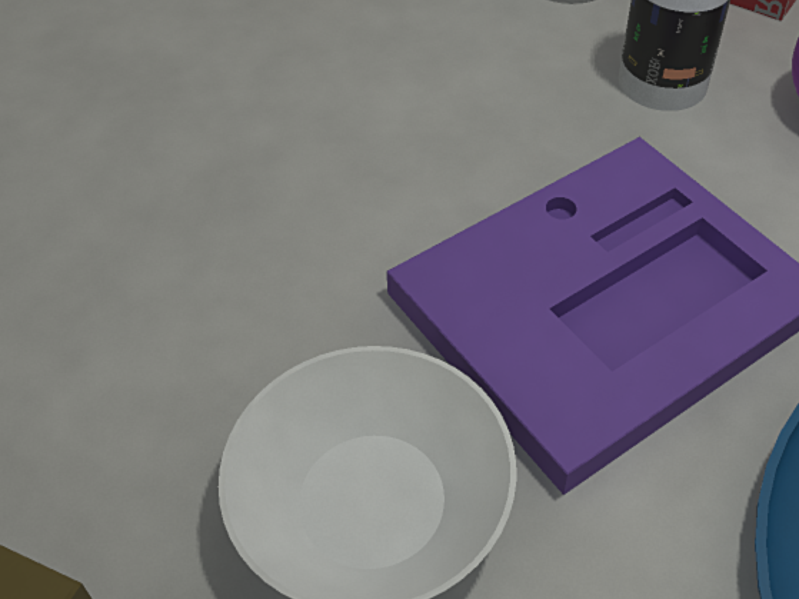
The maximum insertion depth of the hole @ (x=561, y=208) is 0.8 cm.
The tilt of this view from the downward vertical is 39 deg.
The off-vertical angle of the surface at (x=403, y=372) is 43 deg.
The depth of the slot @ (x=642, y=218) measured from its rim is 0.7 cm.
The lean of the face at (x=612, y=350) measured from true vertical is 90 deg.
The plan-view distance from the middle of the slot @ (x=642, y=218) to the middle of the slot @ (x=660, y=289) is 4.0 cm.
